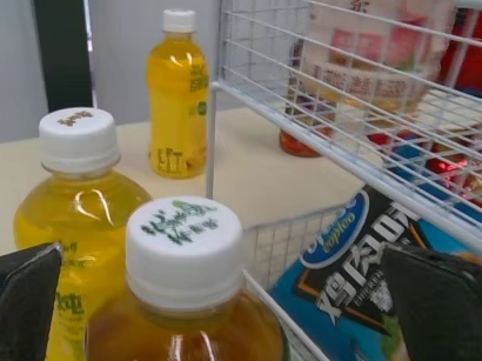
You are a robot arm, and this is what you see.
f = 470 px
How wide is the white cap located at (185, 262) where the fingers would close on it?
around 2.9cm
Length of the straight line joining the white cap located at (185, 262) and the small yellow bottle located at (187, 353)?
around 3.0cm
